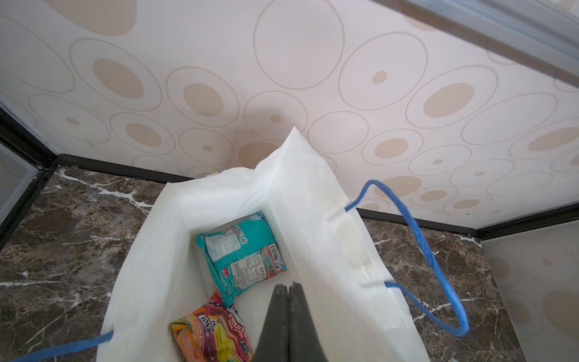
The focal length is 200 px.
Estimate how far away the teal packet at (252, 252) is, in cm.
35.8
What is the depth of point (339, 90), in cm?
28.0
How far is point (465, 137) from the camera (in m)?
0.344
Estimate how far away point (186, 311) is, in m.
0.292
